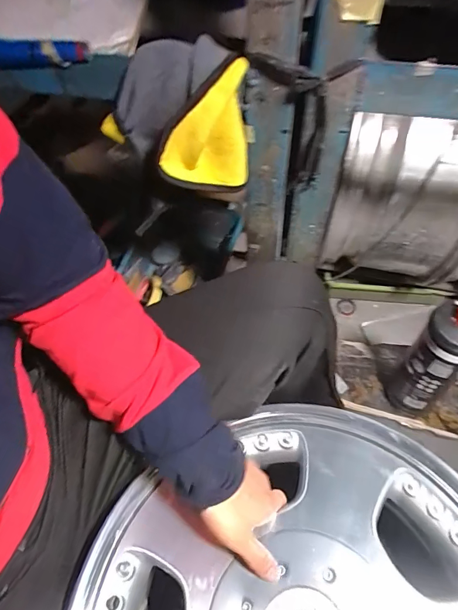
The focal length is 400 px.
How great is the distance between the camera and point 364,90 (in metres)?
0.350

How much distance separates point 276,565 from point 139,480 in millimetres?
171

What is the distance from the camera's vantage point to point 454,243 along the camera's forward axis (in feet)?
2.252

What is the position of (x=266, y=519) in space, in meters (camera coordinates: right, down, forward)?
(0.039, 0.224, 0.416)

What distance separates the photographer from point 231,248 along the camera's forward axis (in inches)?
37.61

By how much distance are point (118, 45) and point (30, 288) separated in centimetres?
31.6

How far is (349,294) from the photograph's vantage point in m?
1.022

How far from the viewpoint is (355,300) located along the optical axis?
3.440 ft

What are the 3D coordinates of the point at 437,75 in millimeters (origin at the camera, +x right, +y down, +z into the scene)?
(171, -189, 328)

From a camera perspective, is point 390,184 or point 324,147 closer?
point 324,147

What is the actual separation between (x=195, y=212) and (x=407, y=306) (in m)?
0.609

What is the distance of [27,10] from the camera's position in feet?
1.664

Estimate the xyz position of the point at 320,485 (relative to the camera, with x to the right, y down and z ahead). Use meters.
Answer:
(0.104, 0.205, 0.454)

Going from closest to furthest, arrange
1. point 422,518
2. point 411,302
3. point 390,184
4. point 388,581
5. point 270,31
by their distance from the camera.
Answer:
point 270,31 → point 388,581 → point 422,518 → point 390,184 → point 411,302

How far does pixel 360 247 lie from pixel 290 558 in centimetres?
55.6

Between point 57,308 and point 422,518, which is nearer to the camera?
point 57,308

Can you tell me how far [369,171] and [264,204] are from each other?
0.915 feet

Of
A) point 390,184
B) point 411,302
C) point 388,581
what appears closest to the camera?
point 388,581

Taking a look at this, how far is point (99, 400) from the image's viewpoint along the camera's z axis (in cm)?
39.5

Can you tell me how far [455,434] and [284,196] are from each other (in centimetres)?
49.8

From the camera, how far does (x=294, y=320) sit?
40.1 centimetres

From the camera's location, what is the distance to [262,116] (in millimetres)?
398

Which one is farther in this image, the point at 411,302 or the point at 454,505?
the point at 411,302
